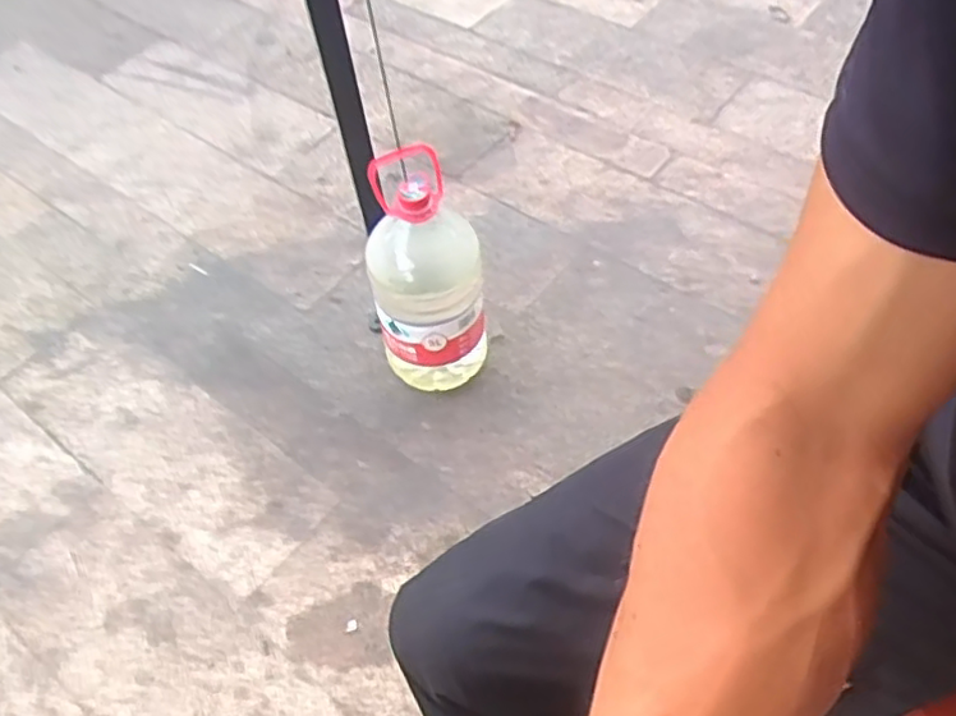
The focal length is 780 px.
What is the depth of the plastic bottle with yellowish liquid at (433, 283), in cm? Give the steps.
Endpoints: (402, 146), (452, 390)
Physical span ≈ 34.0 cm
Apparent span = √((452 − 402)² + (390 − 146)²) = 249 px
Distance from the camera = focal length × physical span / apparent span = 780 × 34.0 / 249 = 106.5 cm
